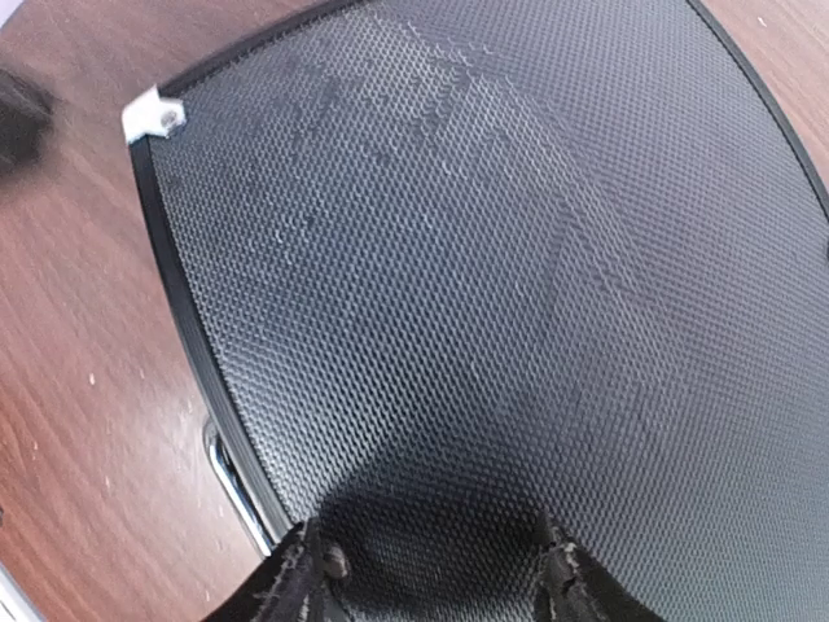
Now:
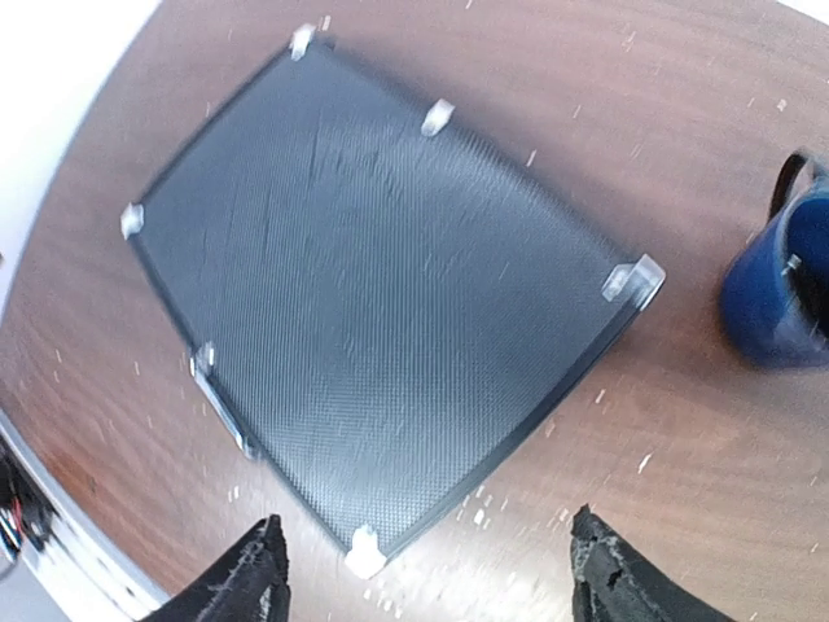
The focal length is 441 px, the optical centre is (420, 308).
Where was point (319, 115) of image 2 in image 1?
[685, 112]
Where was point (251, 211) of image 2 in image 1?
[526, 256]
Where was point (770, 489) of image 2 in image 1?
out of view
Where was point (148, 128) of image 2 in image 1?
out of view
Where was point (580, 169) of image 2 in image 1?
out of view
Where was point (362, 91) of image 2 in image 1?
[753, 116]
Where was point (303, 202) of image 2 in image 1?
[653, 299]
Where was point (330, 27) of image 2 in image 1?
out of view
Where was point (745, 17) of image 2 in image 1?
out of view
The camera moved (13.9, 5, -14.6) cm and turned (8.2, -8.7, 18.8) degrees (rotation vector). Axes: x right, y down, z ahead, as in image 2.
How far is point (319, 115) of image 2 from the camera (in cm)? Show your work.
In image 1: (685, 112)
Lens distortion: too large to triangulate
Depth by eye: about 25.1 cm
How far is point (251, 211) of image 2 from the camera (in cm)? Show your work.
In image 1: (526, 256)
Lens distortion: too large to triangulate
Depth by eye: about 24.6 cm
